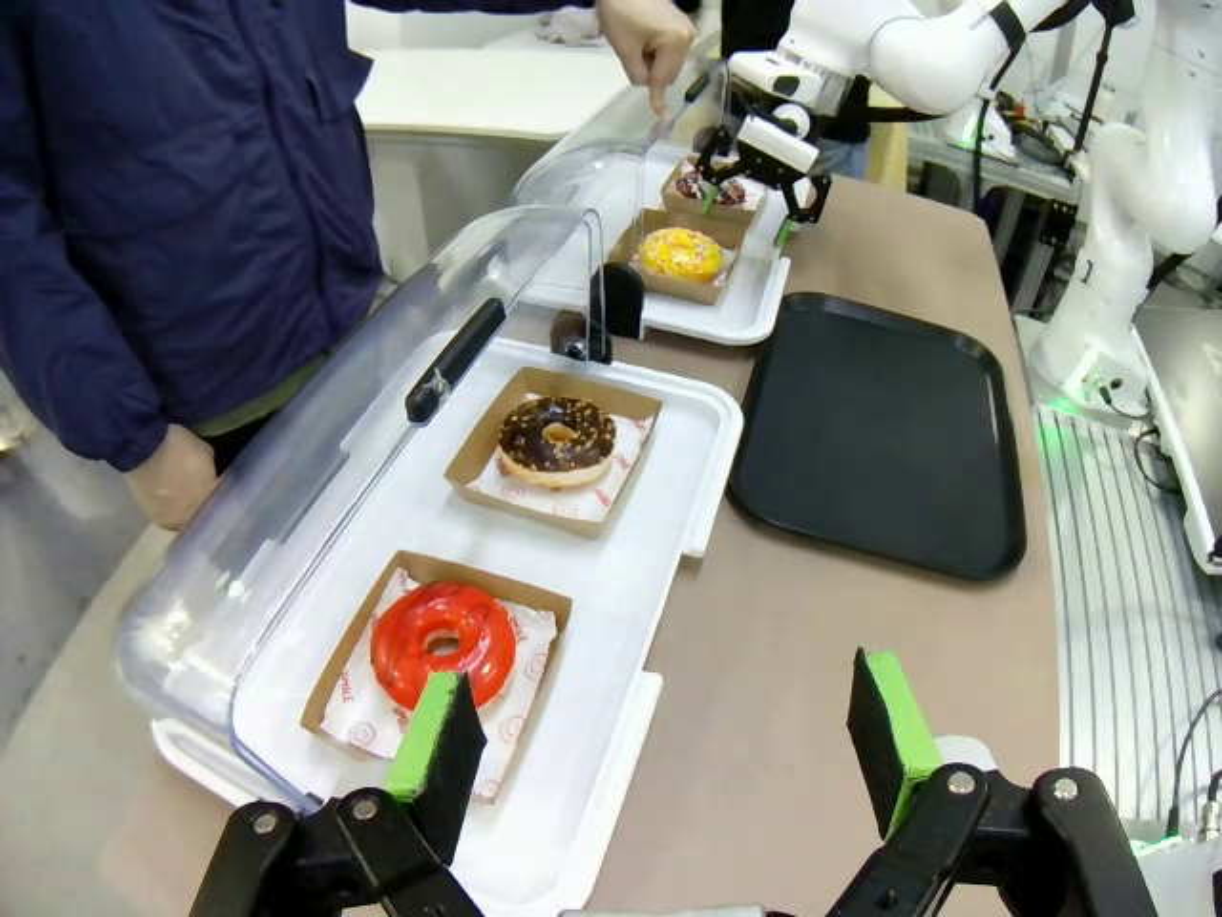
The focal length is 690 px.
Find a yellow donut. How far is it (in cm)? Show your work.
Position in the image: (673, 253)
Edge pixels: (639, 245), (722, 261)
Span in the image = sqrt((722 - 639)^2 + (261 - 245)^2) = 85 px
Physical span: about 9.3 cm
Distance from the camera = focal length * physical span / span in the image = 690 * 9.3 / 85 = 75.5 cm
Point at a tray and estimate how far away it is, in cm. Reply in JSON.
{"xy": [875, 449], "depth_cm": 58.8}
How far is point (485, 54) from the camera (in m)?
1.520
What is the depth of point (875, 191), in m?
0.974
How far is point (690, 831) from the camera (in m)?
0.369
